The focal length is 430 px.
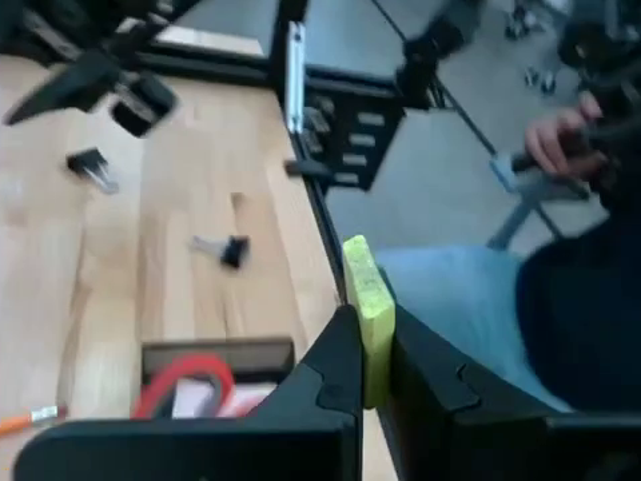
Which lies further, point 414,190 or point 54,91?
point 414,190

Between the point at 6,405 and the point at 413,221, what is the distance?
5.985ft

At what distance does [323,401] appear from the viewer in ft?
0.202

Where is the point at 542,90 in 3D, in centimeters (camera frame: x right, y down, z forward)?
(190.7, -128.9, 367.7)

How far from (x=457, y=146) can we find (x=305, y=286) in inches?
95.15

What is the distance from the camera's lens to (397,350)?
0.083m

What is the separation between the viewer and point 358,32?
3.454 metres

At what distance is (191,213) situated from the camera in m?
0.447

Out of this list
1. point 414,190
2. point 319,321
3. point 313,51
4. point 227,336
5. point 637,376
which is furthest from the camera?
point 313,51

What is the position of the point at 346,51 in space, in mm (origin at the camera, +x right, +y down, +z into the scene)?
(188, -1367, 3132)

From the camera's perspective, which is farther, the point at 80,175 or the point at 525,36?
the point at 525,36

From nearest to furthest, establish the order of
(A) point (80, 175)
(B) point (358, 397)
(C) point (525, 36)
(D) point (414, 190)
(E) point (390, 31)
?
(B) point (358, 397), (A) point (80, 175), (D) point (414, 190), (E) point (390, 31), (C) point (525, 36)

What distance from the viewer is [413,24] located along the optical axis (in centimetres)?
390.1

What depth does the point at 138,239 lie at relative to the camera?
1.332ft

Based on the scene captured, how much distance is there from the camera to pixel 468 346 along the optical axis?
27.45 inches

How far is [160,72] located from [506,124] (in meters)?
2.895

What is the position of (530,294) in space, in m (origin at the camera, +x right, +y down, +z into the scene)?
(0.349, 0.090, 0.710)

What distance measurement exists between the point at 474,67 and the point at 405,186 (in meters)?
2.085

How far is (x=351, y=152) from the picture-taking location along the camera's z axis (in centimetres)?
77.9

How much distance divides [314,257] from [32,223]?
0.261 m

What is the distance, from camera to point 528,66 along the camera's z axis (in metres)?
4.015

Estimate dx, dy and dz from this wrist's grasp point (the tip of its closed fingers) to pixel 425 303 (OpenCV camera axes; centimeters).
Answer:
(16.3, 8.6, 60.8)

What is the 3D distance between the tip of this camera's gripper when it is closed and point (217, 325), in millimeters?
280

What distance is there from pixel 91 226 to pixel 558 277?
652mm

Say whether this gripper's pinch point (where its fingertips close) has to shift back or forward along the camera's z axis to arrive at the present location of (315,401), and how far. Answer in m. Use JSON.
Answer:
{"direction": "back", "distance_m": 0.048}

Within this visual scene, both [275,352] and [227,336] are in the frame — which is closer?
[275,352]

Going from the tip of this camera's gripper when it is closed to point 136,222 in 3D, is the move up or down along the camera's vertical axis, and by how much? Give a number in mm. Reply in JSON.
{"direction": "up", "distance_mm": 38}
